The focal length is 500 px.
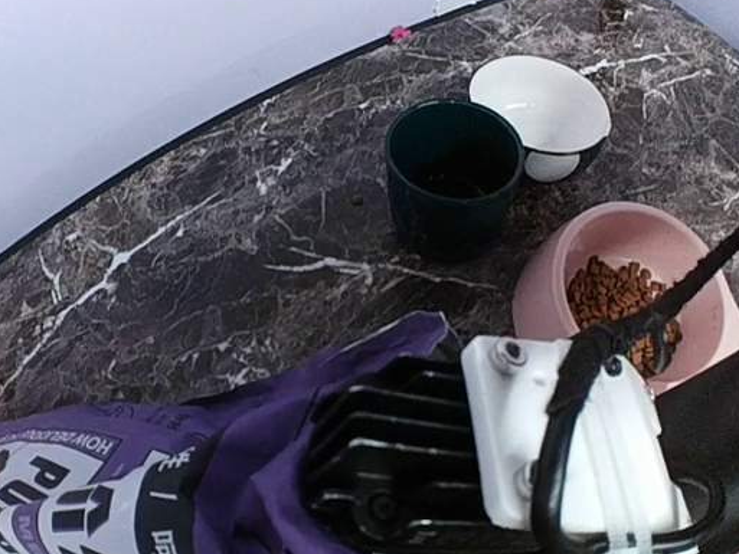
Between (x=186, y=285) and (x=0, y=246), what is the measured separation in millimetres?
242

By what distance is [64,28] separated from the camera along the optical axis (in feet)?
1.000

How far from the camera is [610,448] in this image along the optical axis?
83mm

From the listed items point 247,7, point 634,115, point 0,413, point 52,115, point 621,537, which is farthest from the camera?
point 634,115

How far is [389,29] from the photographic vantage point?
0.507 meters

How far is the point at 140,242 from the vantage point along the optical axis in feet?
1.265

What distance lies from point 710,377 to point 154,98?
18.04 inches

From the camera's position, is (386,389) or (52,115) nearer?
(386,389)

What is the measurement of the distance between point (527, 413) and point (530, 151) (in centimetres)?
27.9

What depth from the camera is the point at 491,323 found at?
13.20 inches

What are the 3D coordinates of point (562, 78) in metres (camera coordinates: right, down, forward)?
(0.162, -0.165, 0.369)

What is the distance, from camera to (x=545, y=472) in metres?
0.075

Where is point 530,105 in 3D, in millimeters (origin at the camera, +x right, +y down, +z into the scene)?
(139, -146, 391)

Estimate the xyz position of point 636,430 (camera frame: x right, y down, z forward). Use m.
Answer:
(0.055, 0.030, 0.088)

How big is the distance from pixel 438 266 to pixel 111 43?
1.059 ft

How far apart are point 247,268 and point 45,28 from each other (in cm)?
25.8

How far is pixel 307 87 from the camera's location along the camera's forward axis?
45.7 centimetres

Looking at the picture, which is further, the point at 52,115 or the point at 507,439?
the point at 52,115

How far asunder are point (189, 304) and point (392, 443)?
1.018 feet

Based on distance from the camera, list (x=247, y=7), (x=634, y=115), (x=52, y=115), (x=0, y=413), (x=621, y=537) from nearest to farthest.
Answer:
(x=621, y=537), (x=0, y=413), (x=52, y=115), (x=247, y=7), (x=634, y=115)

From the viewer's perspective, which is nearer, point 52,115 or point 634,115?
point 52,115

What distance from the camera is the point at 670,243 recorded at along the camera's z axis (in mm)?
314

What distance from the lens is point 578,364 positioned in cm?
9.3
